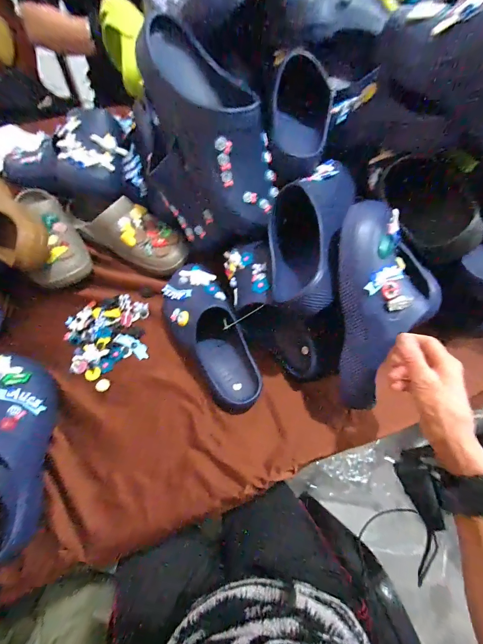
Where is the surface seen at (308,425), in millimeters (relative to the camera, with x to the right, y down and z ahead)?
(108, 168, 449)

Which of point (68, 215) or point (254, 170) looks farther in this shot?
point (68, 215)

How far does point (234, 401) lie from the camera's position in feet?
1.519

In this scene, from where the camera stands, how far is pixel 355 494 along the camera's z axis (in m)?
0.852

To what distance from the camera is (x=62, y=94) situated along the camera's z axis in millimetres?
1271

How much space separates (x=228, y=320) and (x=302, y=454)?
23.8cm

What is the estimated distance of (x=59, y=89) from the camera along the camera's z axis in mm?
1262

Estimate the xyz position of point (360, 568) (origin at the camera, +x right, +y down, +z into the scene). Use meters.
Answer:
(0.219, 0.454, 0.496)

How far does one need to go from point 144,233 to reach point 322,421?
47.9 centimetres

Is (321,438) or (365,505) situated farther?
(365,505)

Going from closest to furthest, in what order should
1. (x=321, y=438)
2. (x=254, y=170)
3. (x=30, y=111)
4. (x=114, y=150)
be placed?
(x=321, y=438) → (x=254, y=170) → (x=114, y=150) → (x=30, y=111)

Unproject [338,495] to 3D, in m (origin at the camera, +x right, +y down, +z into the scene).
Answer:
(0.299, 0.538, 0.850)

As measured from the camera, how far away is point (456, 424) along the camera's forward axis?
280 millimetres

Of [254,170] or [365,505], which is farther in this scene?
[365,505]

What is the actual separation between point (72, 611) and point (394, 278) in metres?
1.028

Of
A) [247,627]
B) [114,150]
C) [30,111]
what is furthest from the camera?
[30,111]

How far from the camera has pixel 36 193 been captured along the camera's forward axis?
2.288 ft

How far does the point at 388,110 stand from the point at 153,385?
590mm

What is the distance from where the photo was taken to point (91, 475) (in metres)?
0.426

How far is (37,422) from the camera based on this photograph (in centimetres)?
42.3

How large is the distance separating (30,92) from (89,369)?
130.6 centimetres

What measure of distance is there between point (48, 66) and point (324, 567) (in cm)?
180.6

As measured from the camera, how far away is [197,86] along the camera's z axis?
0.431 metres
